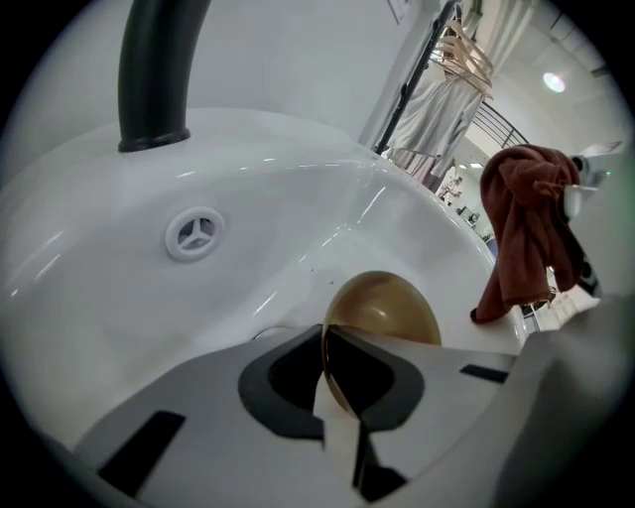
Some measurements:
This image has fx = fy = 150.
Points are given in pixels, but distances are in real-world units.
Pixel x=389, y=251 and pixel x=416, y=187 sit about 12.7 centimetres from each other.
Pixel x=362, y=169 and pixel x=369, y=136 sit about 33.9 centimetres from each other.
Pixel x=415, y=198 and pixel x=417, y=229 sit about 5.2 centimetres from each other.
Seen from the camera, pixel x=416, y=187 lies at a depth of 22.6 centimetres.
